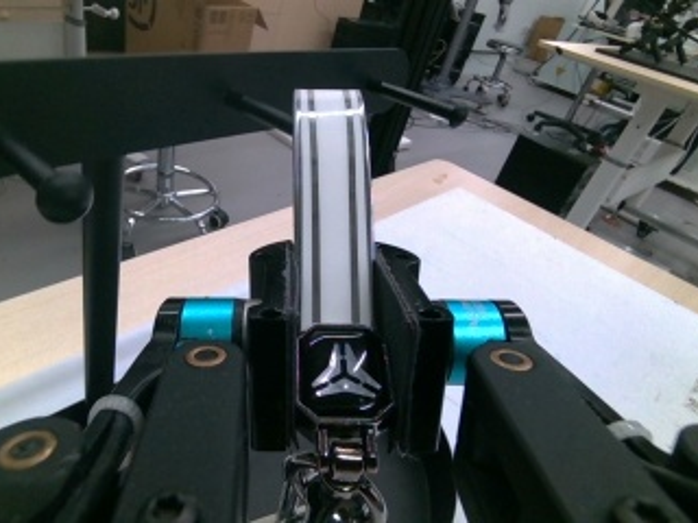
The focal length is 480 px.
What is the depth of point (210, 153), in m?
2.022
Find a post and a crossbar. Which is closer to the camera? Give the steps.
Post: pixel (103, 271), depth ≈ 15.5 cm
Crossbar: pixel (92, 92), depth ≈ 10.9 cm
Compare the depths: 10.9 < 15.5
Closer: crossbar
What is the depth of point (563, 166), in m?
1.886
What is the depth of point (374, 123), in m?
1.408
